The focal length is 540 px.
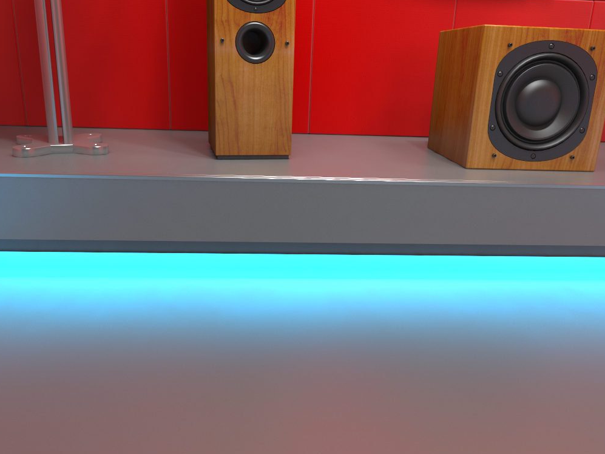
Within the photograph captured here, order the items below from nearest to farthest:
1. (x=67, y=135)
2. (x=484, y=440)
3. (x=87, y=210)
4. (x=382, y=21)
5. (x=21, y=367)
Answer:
(x=484, y=440)
(x=21, y=367)
(x=87, y=210)
(x=67, y=135)
(x=382, y=21)

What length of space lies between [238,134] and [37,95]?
2.98 ft

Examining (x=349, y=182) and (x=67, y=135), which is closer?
(x=349, y=182)

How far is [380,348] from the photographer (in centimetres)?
101

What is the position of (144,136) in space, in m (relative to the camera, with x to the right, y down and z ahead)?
(-0.52, -0.30, 1.77)

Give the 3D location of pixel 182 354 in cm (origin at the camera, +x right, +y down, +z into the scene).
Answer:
(-21, 23, 96)

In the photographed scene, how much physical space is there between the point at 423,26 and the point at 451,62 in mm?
426

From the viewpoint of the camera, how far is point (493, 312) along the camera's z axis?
1.17m

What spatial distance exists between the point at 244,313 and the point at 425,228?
0.47 metres

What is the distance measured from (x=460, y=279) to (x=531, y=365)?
0.40m

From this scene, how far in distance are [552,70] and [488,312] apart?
2.16ft

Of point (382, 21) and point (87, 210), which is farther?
point (382, 21)

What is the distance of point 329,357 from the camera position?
0.97m

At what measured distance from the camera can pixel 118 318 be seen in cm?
108

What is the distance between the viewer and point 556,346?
104 cm

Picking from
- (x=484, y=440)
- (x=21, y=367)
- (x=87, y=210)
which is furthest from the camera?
(x=87, y=210)

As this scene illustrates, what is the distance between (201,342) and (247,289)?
0.26m

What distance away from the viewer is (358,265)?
1.41m

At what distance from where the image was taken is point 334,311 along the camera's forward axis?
3.77 ft

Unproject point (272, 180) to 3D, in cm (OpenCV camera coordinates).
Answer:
(-7, -10, 122)

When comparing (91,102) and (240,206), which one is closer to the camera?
(240,206)

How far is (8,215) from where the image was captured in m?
1.20

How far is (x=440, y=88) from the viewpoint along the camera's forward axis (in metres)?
1.64
